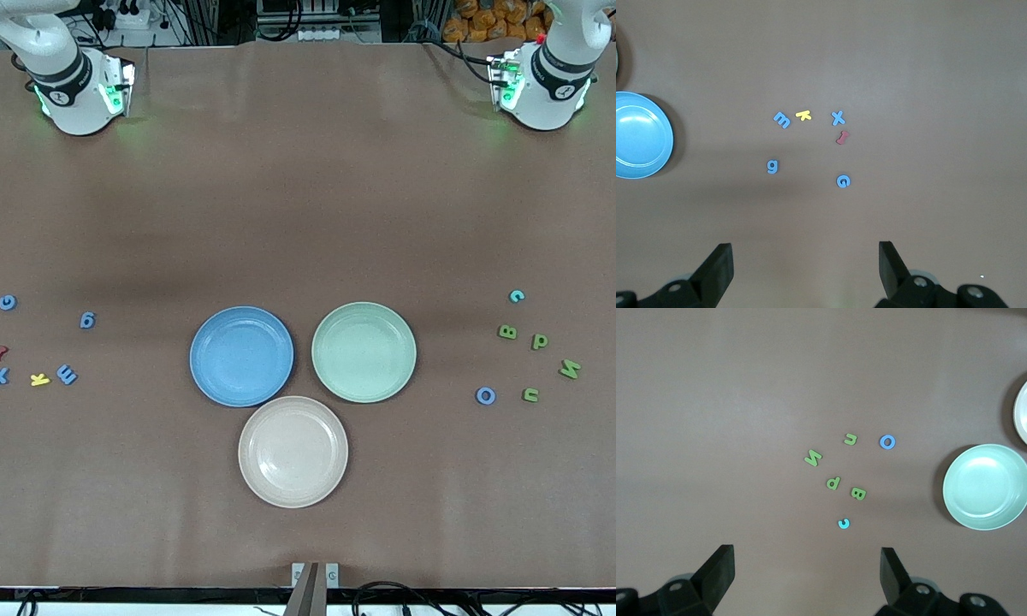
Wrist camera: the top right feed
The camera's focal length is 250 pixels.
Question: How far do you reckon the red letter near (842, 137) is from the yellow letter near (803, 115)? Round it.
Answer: 11 cm

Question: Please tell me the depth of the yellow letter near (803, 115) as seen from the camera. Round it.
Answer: 59 cm

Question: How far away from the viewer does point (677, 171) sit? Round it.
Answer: 60 cm

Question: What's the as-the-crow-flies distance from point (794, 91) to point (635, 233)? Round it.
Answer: 54 cm

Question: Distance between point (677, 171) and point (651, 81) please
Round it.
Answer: 22 cm

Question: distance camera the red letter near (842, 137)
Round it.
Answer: 59 cm

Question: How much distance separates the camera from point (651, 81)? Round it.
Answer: 56 cm

